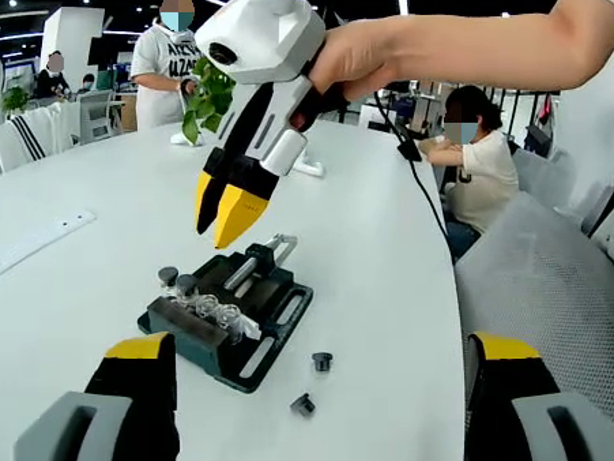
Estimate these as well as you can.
Tell me how far into the scene the surface at (410, 255) sits, measured from the camera. Report lengths in centimetres. Round it. Return JSON. -> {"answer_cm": 44}
Depth of the surface at (100, 75) from the viewer in centimetres? Round it. Return JSON. -> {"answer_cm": 252}
Compute the depth of the surface at (264, 132) in camera coordinates. Report lengths in centimetres. Round it. Return JSON. -> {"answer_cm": 19}
Estimate the distance that separates the surface at (343, 244) and the surface at (410, 255). Report lengths in centimetres. Round it. Return JSON. -> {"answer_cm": 11}
Out of the surface at (343, 244) and the surface at (434, 108), which one is the farther away? Return JSON. -> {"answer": "surface at (434, 108)"}
Checking: how far is the surface at (174, 33) from my camera right now in centimetres? Round it. Return JSON. -> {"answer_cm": 113}
Find the depth of the surface at (369, 145). Report lengths in centimetres. Round it. Return JSON. -> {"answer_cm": 122}
